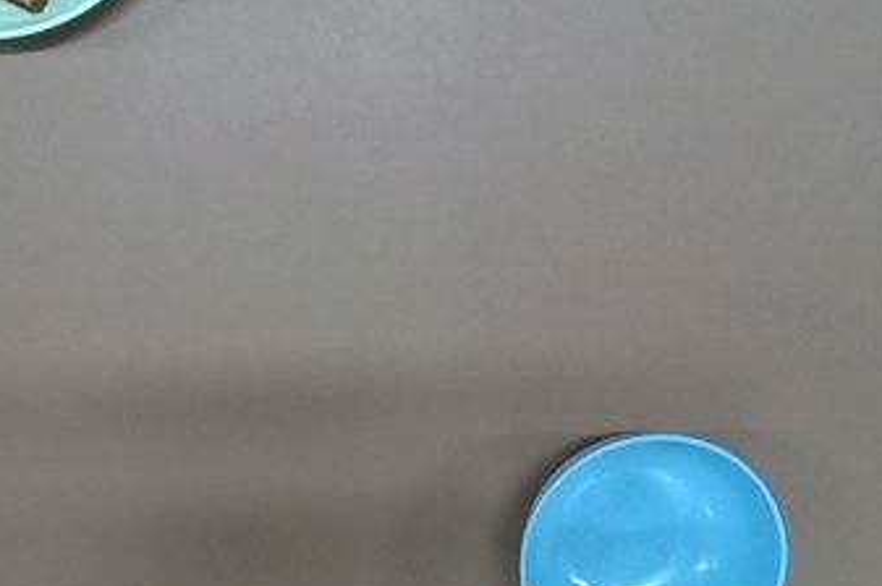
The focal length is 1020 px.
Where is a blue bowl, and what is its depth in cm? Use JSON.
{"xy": [658, 540], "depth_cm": 55.1}
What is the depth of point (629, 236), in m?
0.529
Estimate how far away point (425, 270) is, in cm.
53.3
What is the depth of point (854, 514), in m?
0.555
